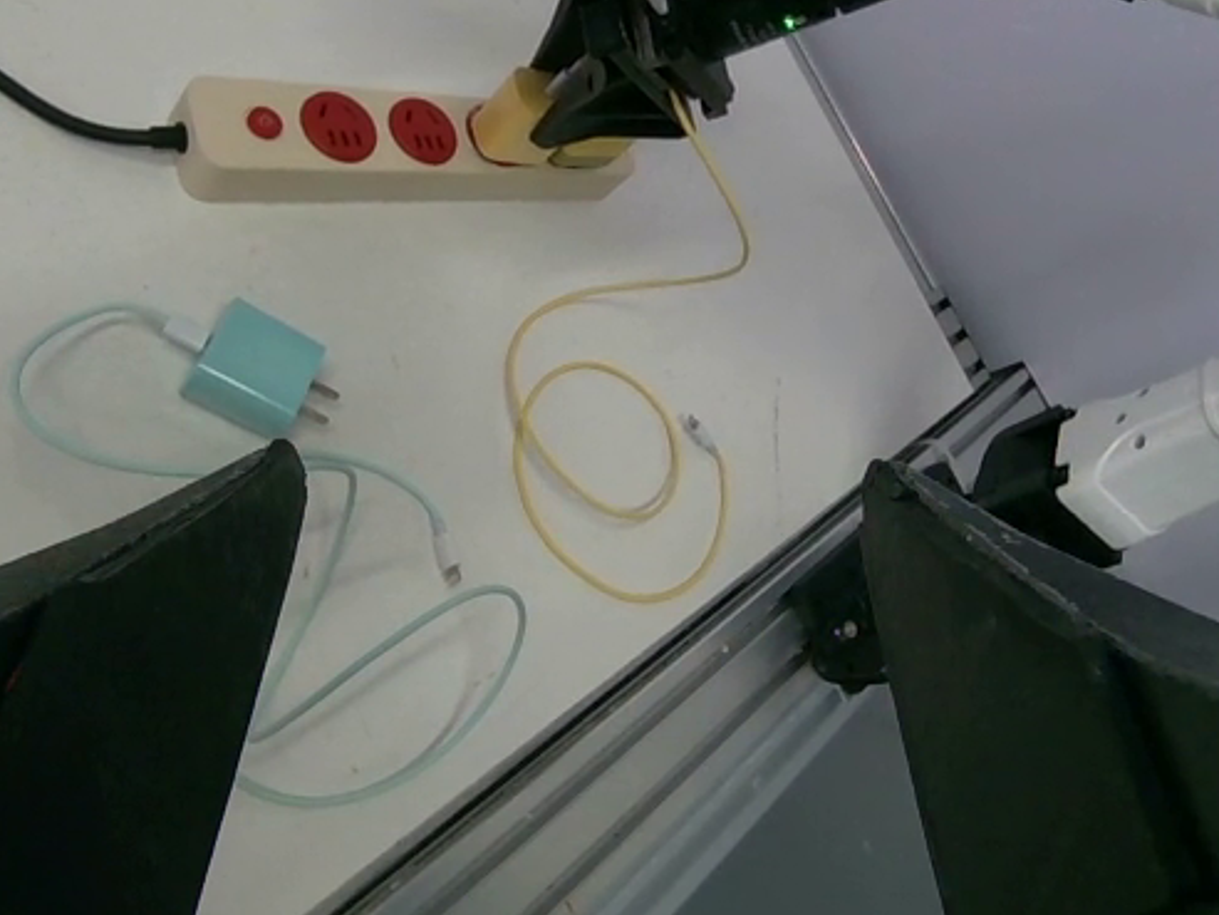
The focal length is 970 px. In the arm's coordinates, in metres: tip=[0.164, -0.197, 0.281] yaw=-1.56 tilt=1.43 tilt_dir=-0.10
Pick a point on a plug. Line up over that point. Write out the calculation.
Plug: pixel (256, 373)
Going straight down, the gripper lands at: (132, 705)
Offset right in the image ~ 0.009 m
Offset up in the image ~ 0.123 m
Image right, in the arm's axes = (cos(yaw), sin(yaw)) = (cos(-1.56), sin(-1.56)) = (0.011, -1.000)
Image up, in the arm's axes = (-sin(yaw), cos(yaw)) = (1.000, 0.011)
Move = offset right * image right + offset up * image up = 0.009 * (0.011, -1.000) + 0.123 * (1.000, 0.011) = (0.123, -0.008) m
Goal = tip + move = (0.164, -0.197) + (0.123, -0.008) = (0.287, -0.205) m
Distance to move = sqrt(0.123**2 + (-0.008)**2) = 0.123 m
Lined up already (within 0.02 m)? 0.123 >= 0.02, so no
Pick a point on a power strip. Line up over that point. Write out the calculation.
Power strip: pixel (266, 142)
Going straight down, the gripper lands at: (132, 705)
Offset right in the image ~ -0.010 m (measured in the arm's xy plane; from this camera angle, the point appears right of the landing spot)
Offset up in the image ~ 0.228 m
Image right, in the arm's axes = (cos(yaw), sin(yaw)) = (cos(-1.56), sin(-1.56)) = (0.011, -1.000)
Image up, in the arm's axes = (-sin(yaw), cos(yaw)) = (1.000, 0.011)
Move = offset right * image right + offset up * image up = -0.010 * (0.011, -1.000) + 0.228 * (1.000, 0.011) = (0.228, 0.013) m
Goal = tip + move = (0.164, -0.197) + (0.228, 0.013) = (0.392, -0.184) m
Distance to move = sqrt(0.228**2 + 0.013**2) = 0.228 m
Lined up already (within 0.02 m)? 0.228 >= 0.02, so no
